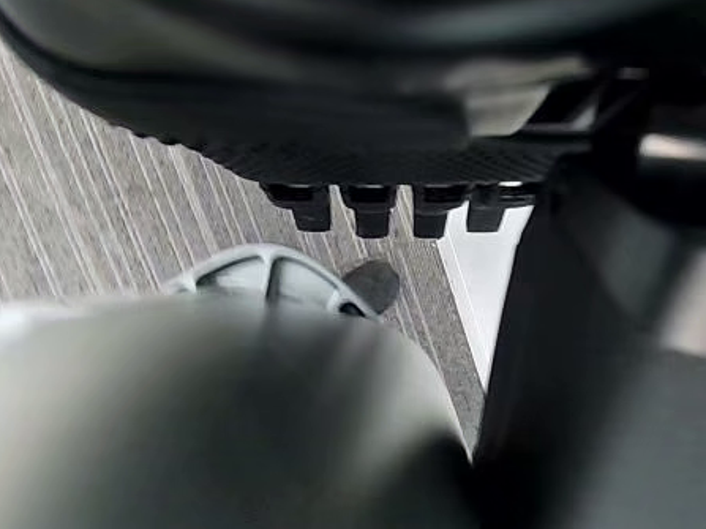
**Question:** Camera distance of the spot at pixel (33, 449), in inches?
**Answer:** 3.3 inches

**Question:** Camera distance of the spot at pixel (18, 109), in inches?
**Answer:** 24.8 inches

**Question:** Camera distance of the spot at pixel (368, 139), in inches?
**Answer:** 2.4 inches

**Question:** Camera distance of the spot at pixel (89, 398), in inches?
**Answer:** 3.7 inches

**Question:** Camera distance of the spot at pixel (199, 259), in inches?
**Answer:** 24.3 inches

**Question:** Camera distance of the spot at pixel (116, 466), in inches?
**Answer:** 3.1 inches

